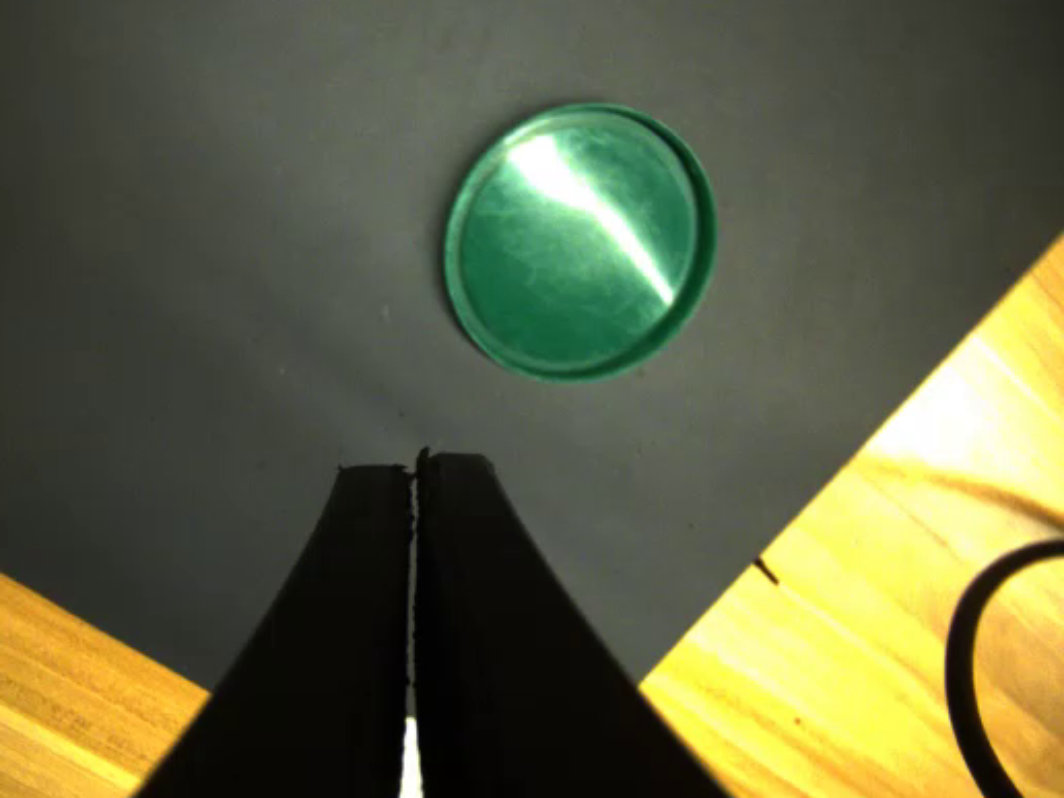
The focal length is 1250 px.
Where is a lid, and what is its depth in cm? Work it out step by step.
Position in the image: (580, 240)
Edge pixels: (476, 346), (681, 140)
Size in the image = sqrt((681 - 476)^2 + (346 - 140)^2) = 291 px
Physical size: about 7.6 cm
Distance from the camera = focal length * physical size / size in the image = 1250 * 7.6 / 291 = 32.6 cm
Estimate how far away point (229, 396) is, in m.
0.322
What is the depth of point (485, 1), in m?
0.310
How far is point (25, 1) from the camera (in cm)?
29.3
